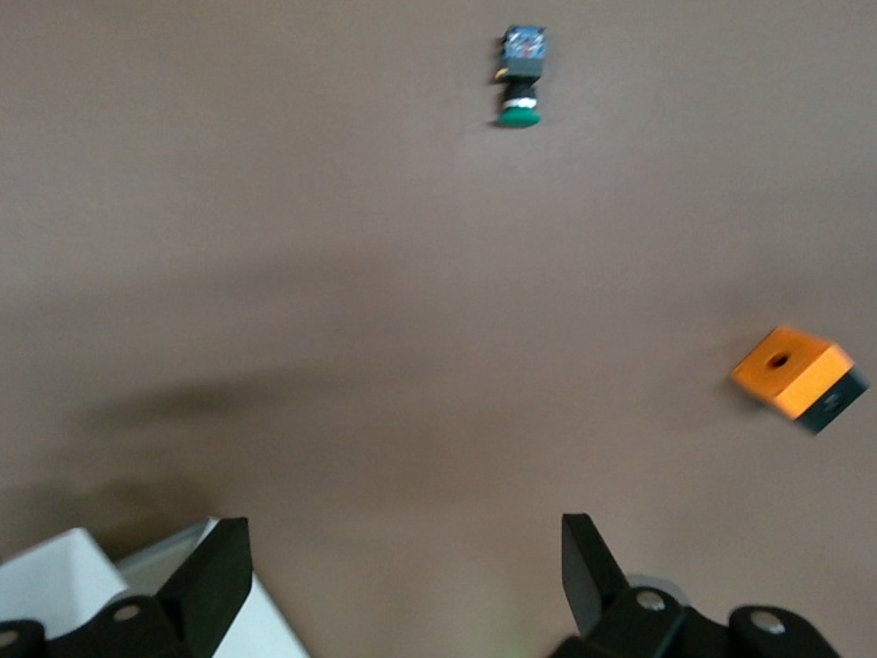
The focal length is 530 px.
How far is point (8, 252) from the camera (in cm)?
49.2
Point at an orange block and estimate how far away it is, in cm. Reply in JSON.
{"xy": [796, 377], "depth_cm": 51.2}
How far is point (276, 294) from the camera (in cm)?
52.4
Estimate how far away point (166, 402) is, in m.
0.542
